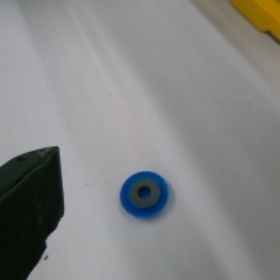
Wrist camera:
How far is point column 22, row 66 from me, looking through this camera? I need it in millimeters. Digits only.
263
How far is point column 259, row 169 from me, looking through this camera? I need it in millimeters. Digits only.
186
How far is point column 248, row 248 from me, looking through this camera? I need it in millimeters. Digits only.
162
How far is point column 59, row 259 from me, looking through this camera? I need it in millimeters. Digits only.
176
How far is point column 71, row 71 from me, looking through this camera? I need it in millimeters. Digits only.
253
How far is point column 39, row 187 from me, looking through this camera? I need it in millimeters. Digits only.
80
